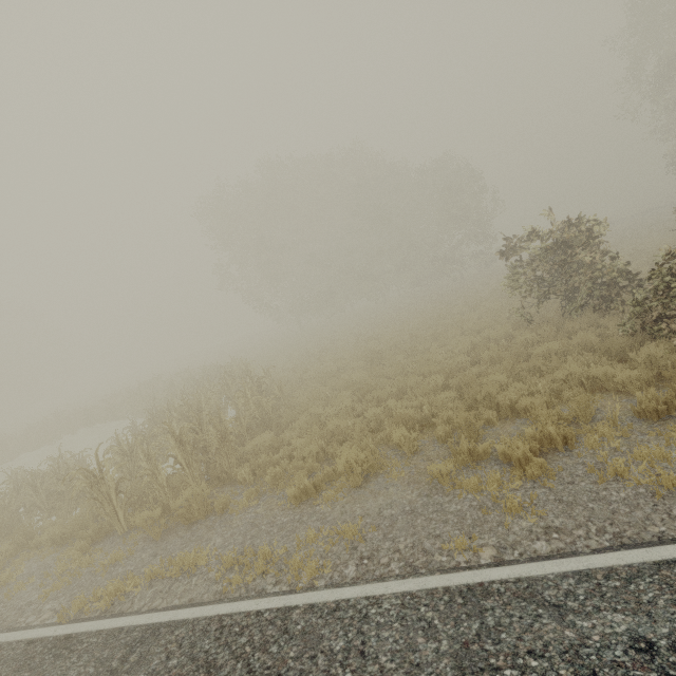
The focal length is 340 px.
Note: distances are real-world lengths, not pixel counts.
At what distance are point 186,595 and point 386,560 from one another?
3.04m

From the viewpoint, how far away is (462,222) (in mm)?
31203

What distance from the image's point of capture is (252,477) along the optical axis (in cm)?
768

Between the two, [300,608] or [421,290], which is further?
[421,290]

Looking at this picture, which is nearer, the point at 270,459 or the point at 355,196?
the point at 270,459

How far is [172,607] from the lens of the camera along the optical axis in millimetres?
4723

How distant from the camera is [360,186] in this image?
3000 cm

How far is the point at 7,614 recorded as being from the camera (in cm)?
596

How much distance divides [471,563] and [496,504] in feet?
3.59

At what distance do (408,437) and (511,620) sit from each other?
3854mm

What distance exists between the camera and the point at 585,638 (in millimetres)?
2785

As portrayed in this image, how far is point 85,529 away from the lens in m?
7.84

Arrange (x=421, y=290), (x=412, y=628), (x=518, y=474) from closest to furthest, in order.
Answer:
(x=412, y=628) < (x=518, y=474) < (x=421, y=290)

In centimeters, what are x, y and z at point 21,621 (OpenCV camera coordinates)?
(-525, 470, 561)

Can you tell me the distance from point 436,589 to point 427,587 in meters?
0.11

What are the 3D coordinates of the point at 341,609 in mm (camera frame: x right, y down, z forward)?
(41, 3041, 3779)

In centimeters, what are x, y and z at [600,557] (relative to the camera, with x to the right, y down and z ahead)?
(267, 223, 343)

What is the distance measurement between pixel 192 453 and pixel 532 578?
23.6ft

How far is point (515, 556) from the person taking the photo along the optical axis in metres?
3.89

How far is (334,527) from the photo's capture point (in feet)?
17.1

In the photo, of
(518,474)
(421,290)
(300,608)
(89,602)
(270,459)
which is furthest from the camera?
(421,290)

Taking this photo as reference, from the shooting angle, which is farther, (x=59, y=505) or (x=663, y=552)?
(x=59, y=505)
